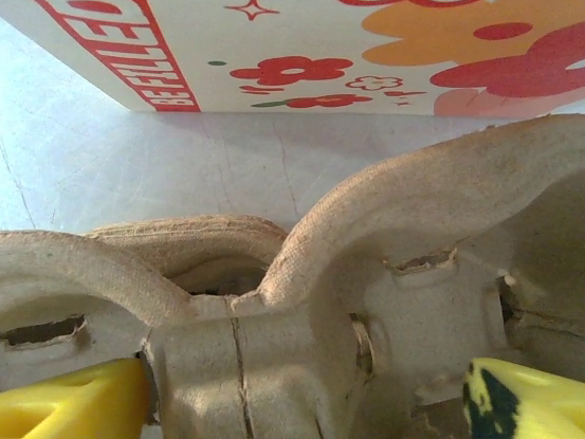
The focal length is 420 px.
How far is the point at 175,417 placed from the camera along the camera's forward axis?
0.262 ft

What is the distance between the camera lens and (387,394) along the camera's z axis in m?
0.124

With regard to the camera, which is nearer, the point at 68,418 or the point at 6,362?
the point at 68,418

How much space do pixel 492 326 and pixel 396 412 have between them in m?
0.039

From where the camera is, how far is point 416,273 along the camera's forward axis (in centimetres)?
11.9

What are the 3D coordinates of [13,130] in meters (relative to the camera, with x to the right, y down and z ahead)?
(-0.124, -0.040, 0.186)

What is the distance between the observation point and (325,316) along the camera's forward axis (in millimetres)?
97

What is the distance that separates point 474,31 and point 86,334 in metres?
0.122

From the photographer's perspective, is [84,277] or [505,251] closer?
[84,277]

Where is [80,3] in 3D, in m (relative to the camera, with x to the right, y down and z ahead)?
(-0.037, -0.038, 0.073)

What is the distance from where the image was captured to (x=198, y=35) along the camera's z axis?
3.54 inches

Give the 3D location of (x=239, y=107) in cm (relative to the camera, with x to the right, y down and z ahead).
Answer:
(-2.3, -4.9, 18.2)

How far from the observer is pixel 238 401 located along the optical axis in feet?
0.258

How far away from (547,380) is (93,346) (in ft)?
0.358

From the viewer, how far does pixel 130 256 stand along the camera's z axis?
0.077 m

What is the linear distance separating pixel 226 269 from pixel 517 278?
86 millimetres

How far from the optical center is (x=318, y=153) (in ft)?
0.684

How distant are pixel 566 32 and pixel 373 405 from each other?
10.9 cm

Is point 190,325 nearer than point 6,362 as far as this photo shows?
Yes

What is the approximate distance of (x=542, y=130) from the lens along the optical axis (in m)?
0.080

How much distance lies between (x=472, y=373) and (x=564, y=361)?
1.39 inches
